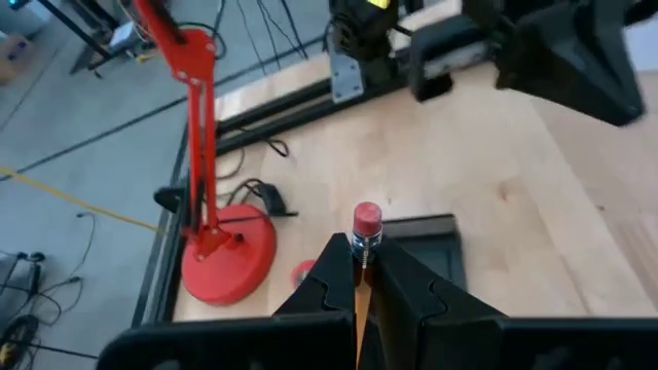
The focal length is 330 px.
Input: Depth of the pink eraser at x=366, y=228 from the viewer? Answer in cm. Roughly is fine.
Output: 9 cm.
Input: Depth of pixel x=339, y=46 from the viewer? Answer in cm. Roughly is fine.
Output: 49 cm.
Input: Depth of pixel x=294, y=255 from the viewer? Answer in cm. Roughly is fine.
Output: 44 cm.
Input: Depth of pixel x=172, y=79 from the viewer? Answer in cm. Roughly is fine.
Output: 290 cm.
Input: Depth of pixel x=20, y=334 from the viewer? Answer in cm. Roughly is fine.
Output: 198 cm.
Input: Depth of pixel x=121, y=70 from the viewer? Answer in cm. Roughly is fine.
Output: 351 cm.
